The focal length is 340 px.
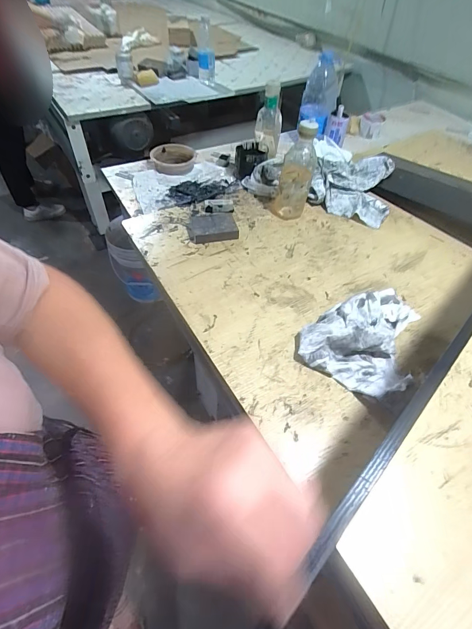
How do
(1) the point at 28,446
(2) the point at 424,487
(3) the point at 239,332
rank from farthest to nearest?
(3) the point at 239,332
(2) the point at 424,487
(1) the point at 28,446

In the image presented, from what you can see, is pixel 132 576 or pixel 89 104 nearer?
pixel 132 576

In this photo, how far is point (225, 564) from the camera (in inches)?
6.54

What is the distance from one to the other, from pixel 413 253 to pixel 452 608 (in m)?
0.634

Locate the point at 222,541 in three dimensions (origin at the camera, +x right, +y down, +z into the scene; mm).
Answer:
(-7, 111, 164)

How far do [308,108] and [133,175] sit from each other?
61.7cm

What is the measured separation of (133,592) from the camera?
3.404 feet

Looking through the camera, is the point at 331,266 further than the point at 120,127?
No

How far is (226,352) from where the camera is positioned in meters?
0.574

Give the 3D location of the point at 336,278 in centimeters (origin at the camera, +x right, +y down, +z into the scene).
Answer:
(21.0, -7.6, 70.2)

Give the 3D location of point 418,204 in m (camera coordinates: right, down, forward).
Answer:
(0.484, -0.293, 0.891)

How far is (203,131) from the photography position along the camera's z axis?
1.889 metres

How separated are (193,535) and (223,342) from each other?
1.384 ft

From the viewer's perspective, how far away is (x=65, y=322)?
0.974ft

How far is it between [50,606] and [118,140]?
164.7cm

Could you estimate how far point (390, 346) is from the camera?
56.9 centimetres

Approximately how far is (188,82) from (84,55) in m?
0.724

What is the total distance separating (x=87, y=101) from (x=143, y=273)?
0.733m

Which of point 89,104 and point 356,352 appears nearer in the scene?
point 356,352

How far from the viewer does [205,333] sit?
59.9 centimetres

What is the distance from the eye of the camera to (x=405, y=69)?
4.331 ft

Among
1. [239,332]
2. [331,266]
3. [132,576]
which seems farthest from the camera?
[132,576]

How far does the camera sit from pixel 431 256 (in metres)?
0.769
